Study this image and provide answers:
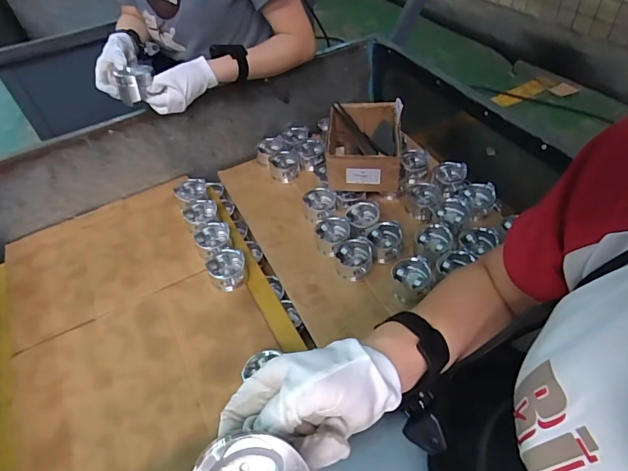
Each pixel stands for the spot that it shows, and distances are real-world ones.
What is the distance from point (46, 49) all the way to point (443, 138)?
1.42m

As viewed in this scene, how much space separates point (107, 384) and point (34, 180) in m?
0.47

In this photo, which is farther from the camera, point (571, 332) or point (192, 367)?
point (192, 367)

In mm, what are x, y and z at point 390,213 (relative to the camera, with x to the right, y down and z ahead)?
(170, -49, 946)

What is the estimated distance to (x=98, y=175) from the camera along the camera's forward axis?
95.0 cm

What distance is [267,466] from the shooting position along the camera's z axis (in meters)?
0.25

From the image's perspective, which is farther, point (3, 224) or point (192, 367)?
point (3, 224)

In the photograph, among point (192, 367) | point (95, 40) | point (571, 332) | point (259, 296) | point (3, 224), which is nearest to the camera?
point (571, 332)

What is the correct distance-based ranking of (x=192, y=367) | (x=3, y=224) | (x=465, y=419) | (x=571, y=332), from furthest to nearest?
(x=3, y=224) > (x=192, y=367) > (x=465, y=419) > (x=571, y=332)

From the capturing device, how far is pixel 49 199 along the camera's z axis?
0.93 m

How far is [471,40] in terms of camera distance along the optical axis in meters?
2.32

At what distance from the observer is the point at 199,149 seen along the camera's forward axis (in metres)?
1.03

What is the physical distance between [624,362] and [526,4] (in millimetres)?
2648

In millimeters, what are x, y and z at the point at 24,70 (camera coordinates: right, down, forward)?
(-865, -493, 1268)

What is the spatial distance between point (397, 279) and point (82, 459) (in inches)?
22.84

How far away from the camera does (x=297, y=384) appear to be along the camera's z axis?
0.895ft

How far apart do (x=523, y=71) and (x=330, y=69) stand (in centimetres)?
153.0

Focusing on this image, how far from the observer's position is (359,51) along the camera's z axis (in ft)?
3.46

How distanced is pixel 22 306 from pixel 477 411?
830mm

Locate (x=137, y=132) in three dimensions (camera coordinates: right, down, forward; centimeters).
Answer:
(-38.6, -22.6, 92.8)

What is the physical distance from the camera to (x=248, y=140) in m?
1.06

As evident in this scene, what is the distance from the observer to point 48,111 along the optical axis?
135.8cm
